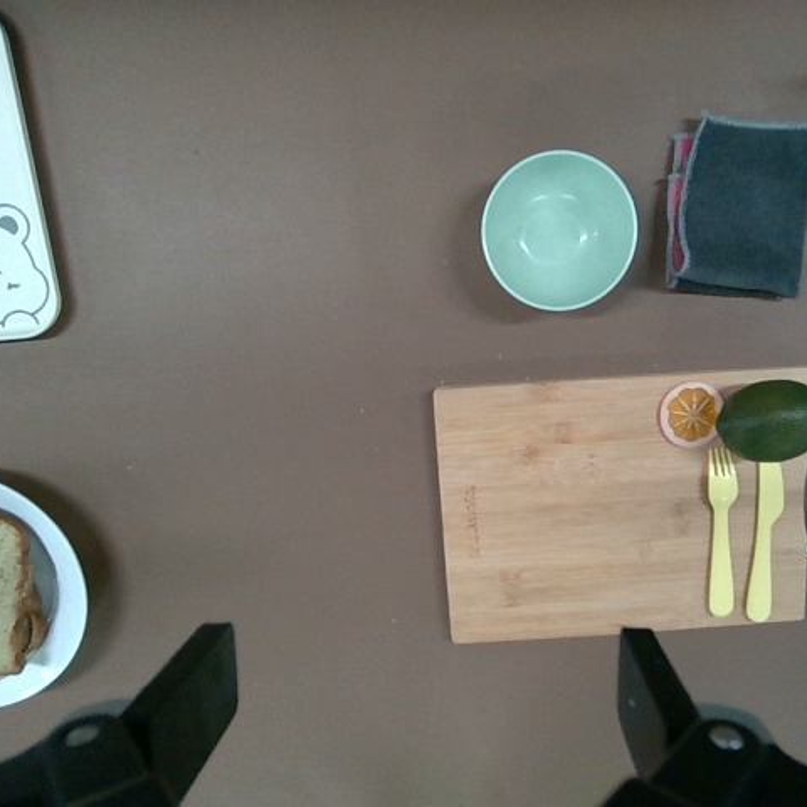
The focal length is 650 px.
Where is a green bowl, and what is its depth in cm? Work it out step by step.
Location: (560, 214)
Edge pixels: (559, 150), (559, 310)
Span in pixels = 310 - 150 = 160 px
Physical span ≈ 12.1 cm
Distance = focal length * physical span / span in pixels = 650 * 12.1 / 160 = 49.2 cm
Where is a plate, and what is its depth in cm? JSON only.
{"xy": [56, 567], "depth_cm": 56.8}
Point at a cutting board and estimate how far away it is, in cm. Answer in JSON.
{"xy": [579, 516], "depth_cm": 58.0}
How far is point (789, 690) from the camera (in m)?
0.625
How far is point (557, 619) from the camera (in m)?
0.598
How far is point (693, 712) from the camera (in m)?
0.116
